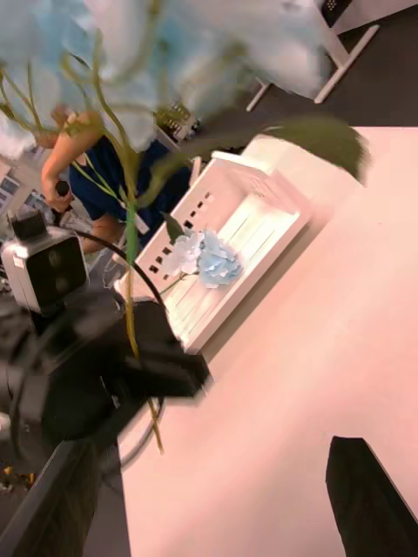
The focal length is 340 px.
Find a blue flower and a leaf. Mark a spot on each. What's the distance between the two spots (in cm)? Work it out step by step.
Blue flower: at (215, 264), depth ≈ 58.5 cm
Leaf: at (174, 229), depth ≈ 65.0 cm
Offset across the image ≈ 10.2 cm
Depth offset = 65.0 - 58.5 = 6.5 cm
Total distance = √(offset across the image² + depth offset²) = √(10.2² + 6.5²) = 12.1 cm
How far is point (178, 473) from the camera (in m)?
0.49
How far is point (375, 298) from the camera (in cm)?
39.7
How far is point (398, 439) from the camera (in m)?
0.31
